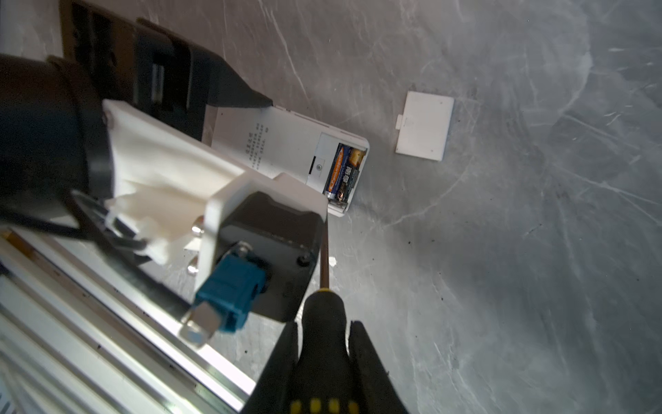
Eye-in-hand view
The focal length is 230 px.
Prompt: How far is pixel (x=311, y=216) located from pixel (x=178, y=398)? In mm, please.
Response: Estimated: 246 mm.

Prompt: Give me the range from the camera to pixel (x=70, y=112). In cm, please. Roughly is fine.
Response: It's roughly 8 cm from the lens.

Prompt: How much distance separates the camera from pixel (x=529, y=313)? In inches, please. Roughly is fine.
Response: Its depth is about 8 in.

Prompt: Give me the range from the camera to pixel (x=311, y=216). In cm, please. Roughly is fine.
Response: 8 cm from the camera.

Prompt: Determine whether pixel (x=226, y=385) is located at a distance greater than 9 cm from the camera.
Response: yes

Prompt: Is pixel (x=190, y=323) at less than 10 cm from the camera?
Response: yes

